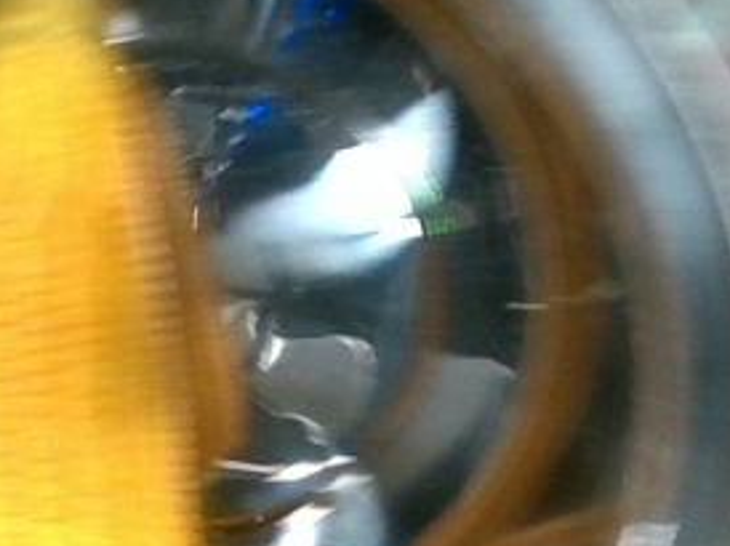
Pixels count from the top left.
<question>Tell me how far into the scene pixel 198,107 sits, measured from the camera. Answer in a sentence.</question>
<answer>Measured from the camera, pixel 198,107 is 27.6 cm away.</answer>
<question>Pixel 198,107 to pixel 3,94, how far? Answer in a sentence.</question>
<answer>In the real scene, pixel 198,107 and pixel 3,94 are separated by 6.5 cm, point to point.</answer>
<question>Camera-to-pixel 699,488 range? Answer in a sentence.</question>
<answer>Pixel 699,488 has a depth from the camera of 19.2 cm.</answer>
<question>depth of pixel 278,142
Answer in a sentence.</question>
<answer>The distance from the camera to pixel 278,142 comes out to 28.0 cm.</answer>
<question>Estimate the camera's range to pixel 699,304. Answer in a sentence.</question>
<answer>Along the camera's viewing axis, pixel 699,304 is 18.4 cm out.</answer>
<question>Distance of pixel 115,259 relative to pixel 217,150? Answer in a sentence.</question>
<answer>The straight-line distance between pixel 217,150 and pixel 115,259 is 6.7 cm.</answer>
